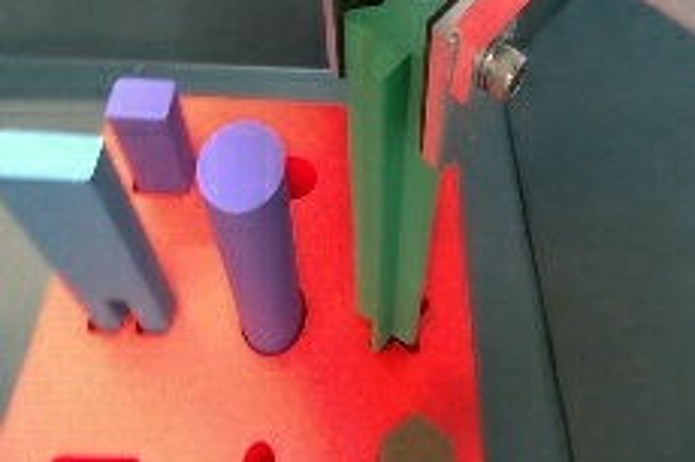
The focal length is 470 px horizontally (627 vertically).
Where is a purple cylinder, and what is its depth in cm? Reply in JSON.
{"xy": [240, 173], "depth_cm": 17.3}
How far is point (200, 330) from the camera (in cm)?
24.9
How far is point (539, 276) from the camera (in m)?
0.328
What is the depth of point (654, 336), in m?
0.262
